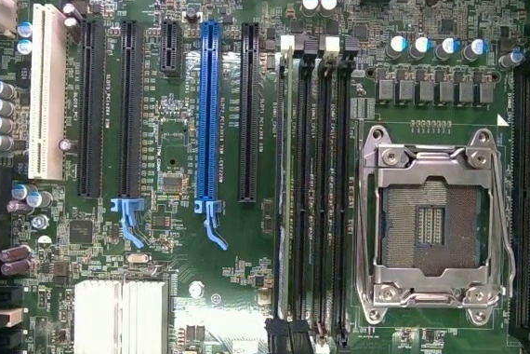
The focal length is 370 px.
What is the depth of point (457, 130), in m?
0.19
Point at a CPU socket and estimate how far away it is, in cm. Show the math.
Location: (432, 233)
Opposite edges: (432, 307), (434, 145)
Span in pixels = sqrt((434 - 432)^2 + (307 - 145)^2) = 162 px
Real span ≈ 8.3 cm
Distance from the camera = focal length * real span / span in pixels = 370 * 8.3 / 162 = 19.0 cm
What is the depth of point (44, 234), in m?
0.19
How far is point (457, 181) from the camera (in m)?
0.18
